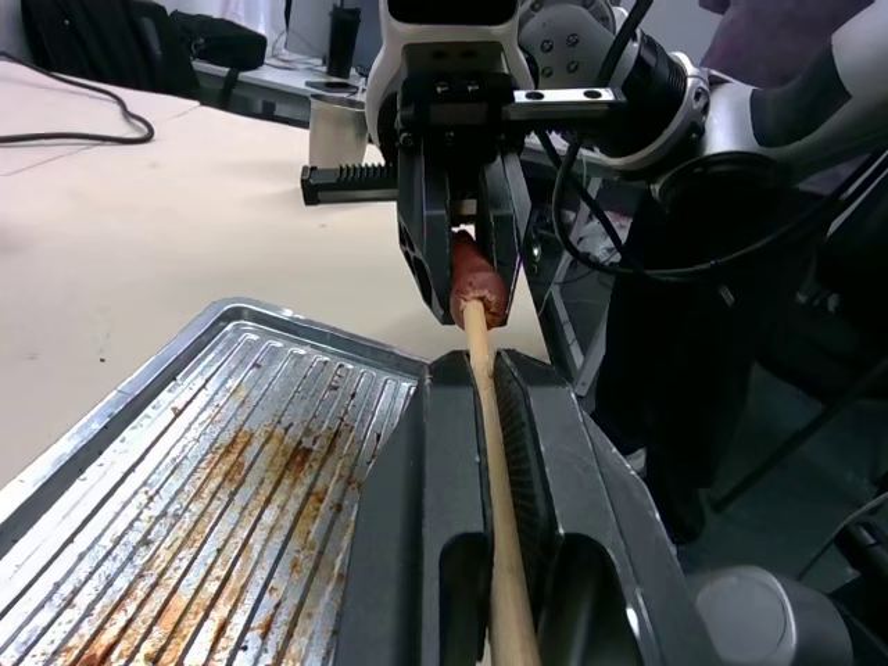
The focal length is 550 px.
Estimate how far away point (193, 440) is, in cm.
21.4
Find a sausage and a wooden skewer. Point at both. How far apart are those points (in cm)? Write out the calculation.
Sausage: pixel (476, 280), depth ≈ 14.4 cm
Wooden skewer: pixel (514, 637), depth ≈ 6.2 cm
Difference across the image ≈ 4.9 cm
Depth difference = 14.4 - 6.2 = 8.2 cm
Total distance = √(difference across the image² + depth difference²) = √(4.9² + 8.2²) = 9.6 cm
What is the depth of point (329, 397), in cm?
25.5
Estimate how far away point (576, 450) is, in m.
0.068
